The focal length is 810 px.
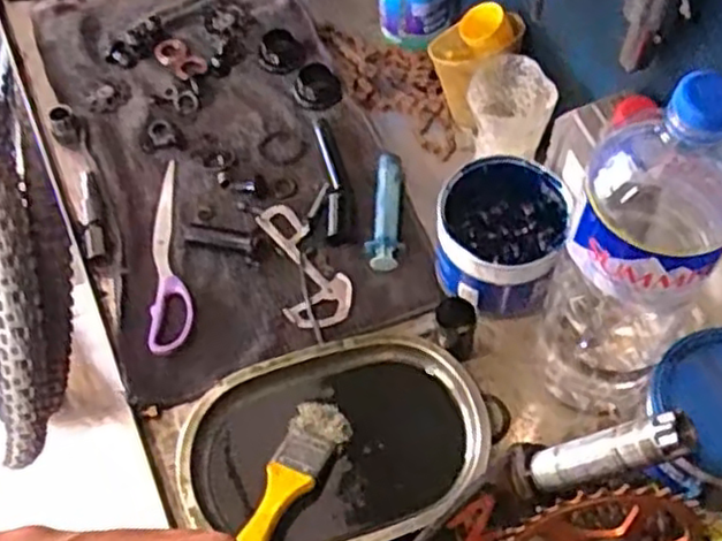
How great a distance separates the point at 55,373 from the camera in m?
1.175

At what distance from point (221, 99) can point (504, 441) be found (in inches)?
16.60

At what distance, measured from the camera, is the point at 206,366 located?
645mm

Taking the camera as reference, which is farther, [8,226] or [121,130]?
[8,226]

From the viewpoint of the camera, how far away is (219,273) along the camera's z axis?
686 mm

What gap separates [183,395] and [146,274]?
0.114 m

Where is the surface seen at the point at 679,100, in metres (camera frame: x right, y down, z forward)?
(0.150, -0.080, 0.380)

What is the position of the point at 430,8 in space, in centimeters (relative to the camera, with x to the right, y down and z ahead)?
(6.5, -24.8, 77.0)

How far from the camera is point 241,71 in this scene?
813mm

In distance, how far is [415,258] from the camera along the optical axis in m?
0.701

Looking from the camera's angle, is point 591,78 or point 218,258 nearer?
point 591,78

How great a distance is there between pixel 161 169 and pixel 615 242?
0.451 metres

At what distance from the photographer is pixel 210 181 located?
2.426 ft

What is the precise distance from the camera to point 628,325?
2.025ft

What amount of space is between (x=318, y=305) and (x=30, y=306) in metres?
0.566

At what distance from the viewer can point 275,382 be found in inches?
24.86

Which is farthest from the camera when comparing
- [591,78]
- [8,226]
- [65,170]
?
[8,226]

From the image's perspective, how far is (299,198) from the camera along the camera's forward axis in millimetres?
728

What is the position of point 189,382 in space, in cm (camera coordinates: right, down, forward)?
(-13.4, 8.8, 63.8)

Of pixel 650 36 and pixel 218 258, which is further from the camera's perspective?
pixel 218 258

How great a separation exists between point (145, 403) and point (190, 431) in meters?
0.046

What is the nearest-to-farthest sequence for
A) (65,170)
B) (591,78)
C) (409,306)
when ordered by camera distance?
(591,78) < (409,306) < (65,170)

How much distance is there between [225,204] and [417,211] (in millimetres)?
173
